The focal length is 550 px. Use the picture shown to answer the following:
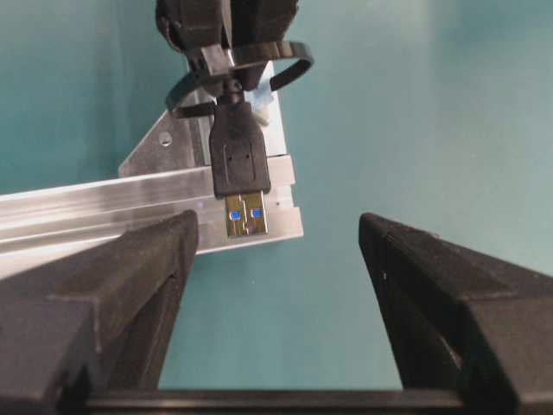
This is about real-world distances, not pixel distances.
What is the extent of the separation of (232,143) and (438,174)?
113 millimetres

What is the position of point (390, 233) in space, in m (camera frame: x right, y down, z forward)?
(0.032, 0.007, 0.141)

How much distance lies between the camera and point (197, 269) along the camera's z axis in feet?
0.726

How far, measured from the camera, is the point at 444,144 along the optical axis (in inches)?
9.51

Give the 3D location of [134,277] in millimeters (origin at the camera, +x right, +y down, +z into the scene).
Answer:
(-26, 15, 108)

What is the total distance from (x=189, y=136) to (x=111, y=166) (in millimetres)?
38

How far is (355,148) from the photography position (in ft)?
0.770

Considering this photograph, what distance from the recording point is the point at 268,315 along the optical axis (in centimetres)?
22.5

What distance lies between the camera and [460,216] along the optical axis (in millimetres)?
241

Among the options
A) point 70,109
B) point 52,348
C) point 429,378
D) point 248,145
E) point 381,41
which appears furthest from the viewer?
point 381,41

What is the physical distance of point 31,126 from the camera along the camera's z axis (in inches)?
8.41

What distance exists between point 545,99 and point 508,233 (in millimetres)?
65

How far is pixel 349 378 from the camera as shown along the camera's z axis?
0.749 feet

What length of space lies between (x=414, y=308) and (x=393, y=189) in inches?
4.28

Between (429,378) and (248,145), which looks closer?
(429,378)

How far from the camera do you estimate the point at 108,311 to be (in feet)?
0.312

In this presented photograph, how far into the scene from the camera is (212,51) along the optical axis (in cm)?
12.2

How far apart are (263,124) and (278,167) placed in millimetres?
17

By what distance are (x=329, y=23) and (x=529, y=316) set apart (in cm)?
17.6

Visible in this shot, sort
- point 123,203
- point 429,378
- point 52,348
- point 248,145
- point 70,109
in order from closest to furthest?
1. point 52,348
2. point 429,378
3. point 248,145
4. point 123,203
5. point 70,109

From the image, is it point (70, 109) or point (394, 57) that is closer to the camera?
point (70, 109)

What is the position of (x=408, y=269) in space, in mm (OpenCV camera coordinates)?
(33, 15, 129)
